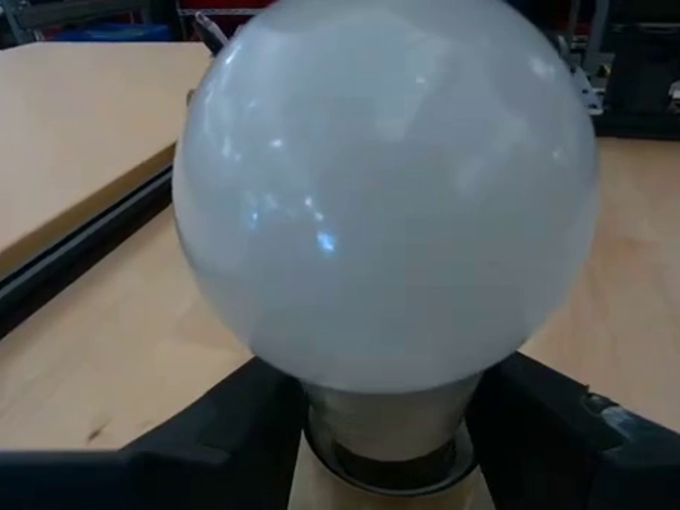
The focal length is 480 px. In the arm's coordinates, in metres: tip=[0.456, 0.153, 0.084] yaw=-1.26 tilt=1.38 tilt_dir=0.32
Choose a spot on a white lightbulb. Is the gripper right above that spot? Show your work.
White lightbulb: at (384, 183)
Going straight down, the gripper lands: below the picture
Gap right in the picture ≈ -0.002 m
Gap up in the picture ≈ -0.033 m, ignoring height (the point only appears above the landing spot because of the viewpoint)
Picture right, in the arm's axes = (cos(yaw), sin(yaw)) = (cos(-1.26), sin(-1.26)) = (0.306, -0.952)
Picture up, in the arm's axes = (-sin(yaw), cos(yaw)) = (0.952, 0.306)
Move = gap right × picture right + gap up × picture up = -0.002 × (0.306, -0.952) + (-0.033) × (0.952, 0.306) = (-0.032, -0.008) m
Goal = tip + move = (0.456, 0.153) + (-0.032, -0.008) = (0.424, 0.145) m
Distance to move = √((-0.032)² + (-0.008)²) = 0.033 m
Lined up (within 0.02 m)? 0.033 ≥ 0.02, so no
